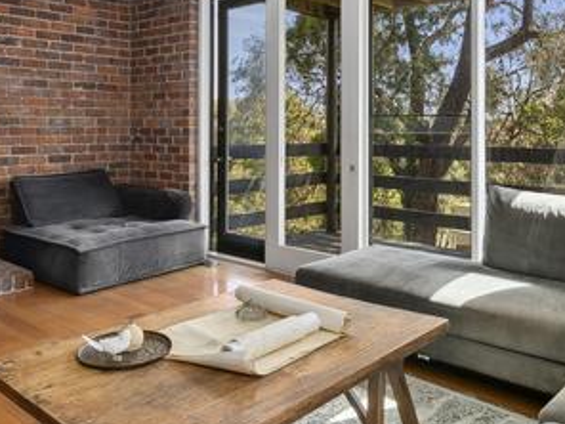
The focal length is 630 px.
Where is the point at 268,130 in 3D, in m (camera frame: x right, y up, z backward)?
(-0.11, 0.65, -5.00)

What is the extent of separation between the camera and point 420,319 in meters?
2.23

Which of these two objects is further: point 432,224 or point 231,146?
point 231,146

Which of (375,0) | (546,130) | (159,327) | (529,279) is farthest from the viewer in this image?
(375,0)

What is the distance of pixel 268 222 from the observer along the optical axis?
5.04m

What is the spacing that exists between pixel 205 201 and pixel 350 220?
5.56 ft

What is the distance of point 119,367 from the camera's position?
177cm

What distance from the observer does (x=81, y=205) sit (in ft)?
17.6

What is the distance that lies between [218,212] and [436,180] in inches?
88.4

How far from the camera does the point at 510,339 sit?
2546 mm

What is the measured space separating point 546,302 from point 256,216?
3.04m

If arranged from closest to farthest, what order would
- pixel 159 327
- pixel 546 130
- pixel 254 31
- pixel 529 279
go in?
1. pixel 159 327
2. pixel 529 279
3. pixel 546 130
4. pixel 254 31

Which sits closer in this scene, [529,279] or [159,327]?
[159,327]

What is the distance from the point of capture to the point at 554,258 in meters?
3.01

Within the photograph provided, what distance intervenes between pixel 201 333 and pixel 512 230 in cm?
186

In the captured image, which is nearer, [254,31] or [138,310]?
[138,310]

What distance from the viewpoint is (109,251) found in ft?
14.7

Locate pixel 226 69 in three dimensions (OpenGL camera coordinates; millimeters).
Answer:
(-496, 1260, -5527)

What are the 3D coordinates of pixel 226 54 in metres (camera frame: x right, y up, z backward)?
(-0.50, 1.39, -5.52)

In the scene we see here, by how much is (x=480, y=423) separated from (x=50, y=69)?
15.0 feet

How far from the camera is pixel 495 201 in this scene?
11.0ft

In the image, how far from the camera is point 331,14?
4610 mm

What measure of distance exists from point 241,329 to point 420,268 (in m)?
1.41
